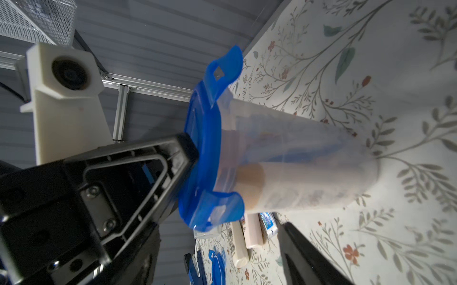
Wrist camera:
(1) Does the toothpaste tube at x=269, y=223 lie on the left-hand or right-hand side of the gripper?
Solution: right
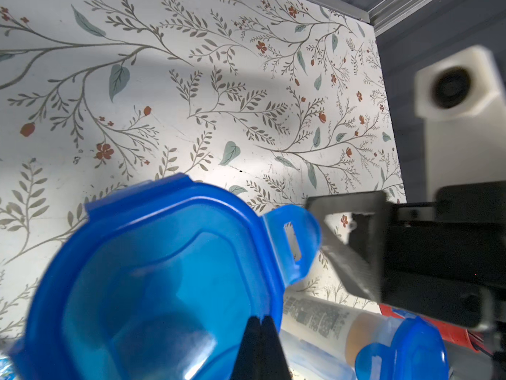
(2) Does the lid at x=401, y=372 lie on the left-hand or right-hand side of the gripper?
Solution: right
